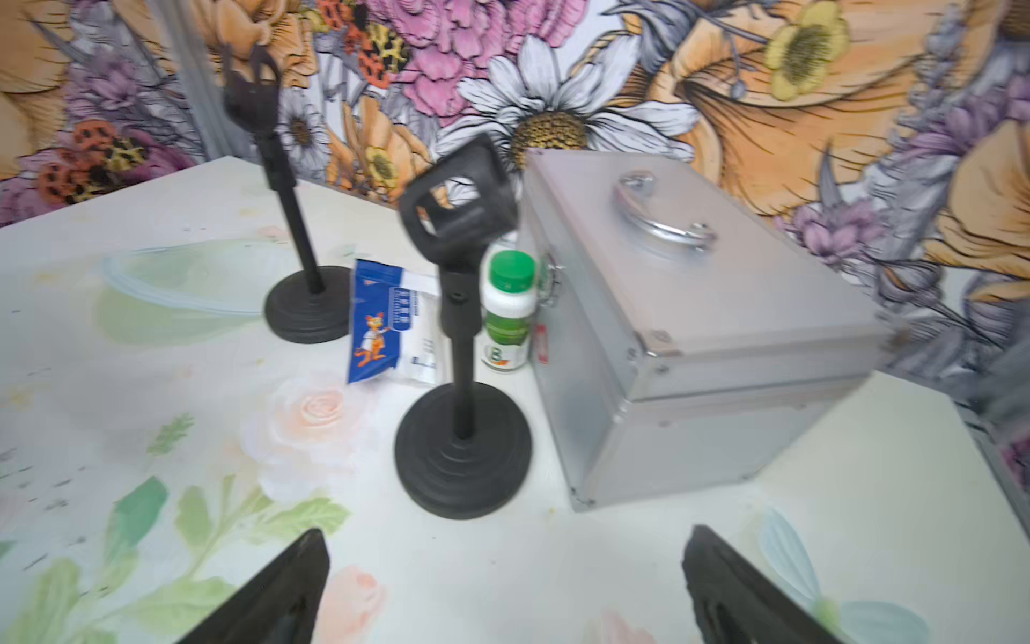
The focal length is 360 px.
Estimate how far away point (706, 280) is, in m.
0.20
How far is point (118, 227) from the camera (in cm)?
48.5
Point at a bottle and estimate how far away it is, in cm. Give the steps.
Pixel: (509, 291)
Opposite edges: (509, 250), (509, 370)
Apparent size = 370 − 250 = 120 px
Actual size ≈ 11.0 cm
Distance = focal length × actual size / apparent size = 360 × 11.0 / 120 = 33.0 cm
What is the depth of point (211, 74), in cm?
62.4
